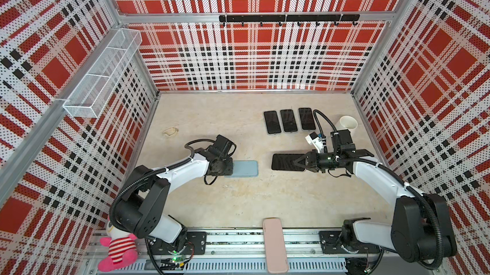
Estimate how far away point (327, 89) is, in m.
1.26
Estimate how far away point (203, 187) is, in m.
0.89
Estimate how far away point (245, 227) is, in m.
0.79
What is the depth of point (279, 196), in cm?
86.1
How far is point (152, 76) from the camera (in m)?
1.18
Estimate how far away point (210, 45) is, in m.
1.05
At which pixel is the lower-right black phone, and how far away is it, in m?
(288, 118), 1.176 m
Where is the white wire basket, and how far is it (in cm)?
(90, 94), 70.8 cm
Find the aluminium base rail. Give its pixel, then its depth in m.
(227, 252), 0.744 m
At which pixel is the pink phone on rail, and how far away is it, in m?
(276, 253), 0.711 m
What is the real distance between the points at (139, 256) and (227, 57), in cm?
91.5
